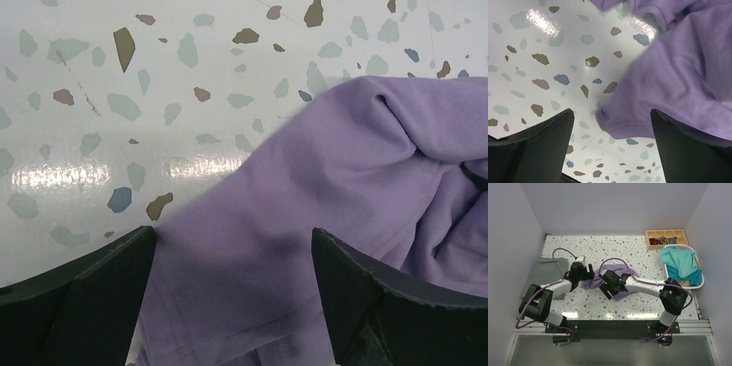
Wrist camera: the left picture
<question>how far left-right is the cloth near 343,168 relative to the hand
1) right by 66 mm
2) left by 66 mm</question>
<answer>1)</answer>
